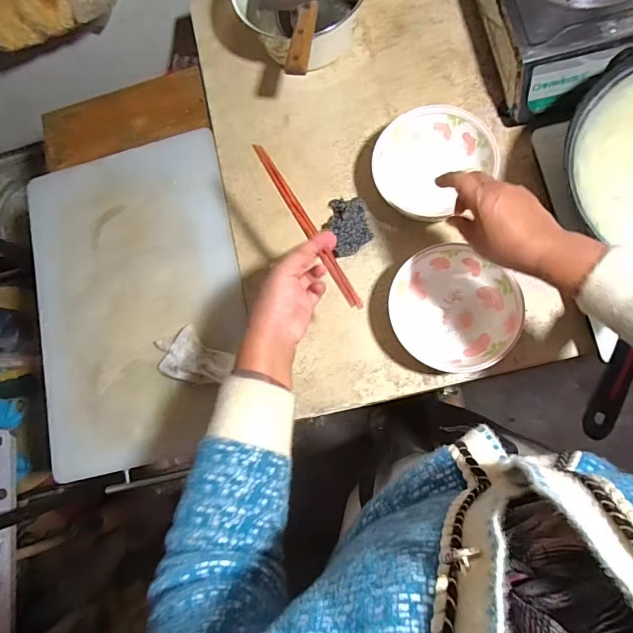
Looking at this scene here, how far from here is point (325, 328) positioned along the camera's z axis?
67.3cm

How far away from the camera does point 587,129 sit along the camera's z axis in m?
0.549

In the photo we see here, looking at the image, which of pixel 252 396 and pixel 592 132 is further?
pixel 592 132

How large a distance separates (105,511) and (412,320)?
1.100m

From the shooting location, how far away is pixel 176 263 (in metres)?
0.708

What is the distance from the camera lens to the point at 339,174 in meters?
0.714

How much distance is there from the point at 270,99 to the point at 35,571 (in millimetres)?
1286

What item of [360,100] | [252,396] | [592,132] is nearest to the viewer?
[252,396]

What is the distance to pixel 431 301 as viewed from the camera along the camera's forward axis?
650 millimetres

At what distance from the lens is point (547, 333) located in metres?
0.633

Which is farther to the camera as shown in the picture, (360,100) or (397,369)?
(360,100)

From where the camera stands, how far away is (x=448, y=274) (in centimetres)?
64.7

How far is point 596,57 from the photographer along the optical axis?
2.016 ft

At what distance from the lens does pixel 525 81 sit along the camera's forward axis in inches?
24.27

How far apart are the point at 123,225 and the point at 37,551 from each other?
96.1cm

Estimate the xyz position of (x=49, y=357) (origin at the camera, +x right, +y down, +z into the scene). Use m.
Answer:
(-0.432, 0.067, 0.713)

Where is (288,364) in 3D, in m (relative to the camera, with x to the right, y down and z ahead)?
(-0.030, 0.051, 0.470)

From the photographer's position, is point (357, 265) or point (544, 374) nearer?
point (357, 265)

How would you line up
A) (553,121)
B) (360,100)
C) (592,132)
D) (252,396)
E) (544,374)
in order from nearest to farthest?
(252,396) < (592,132) < (553,121) < (360,100) < (544,374)

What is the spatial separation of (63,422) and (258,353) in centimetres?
43.9

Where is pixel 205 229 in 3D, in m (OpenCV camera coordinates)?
(-0.182, -0.142, 0.718)

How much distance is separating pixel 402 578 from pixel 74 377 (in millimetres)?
632

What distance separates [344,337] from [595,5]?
58.3cm
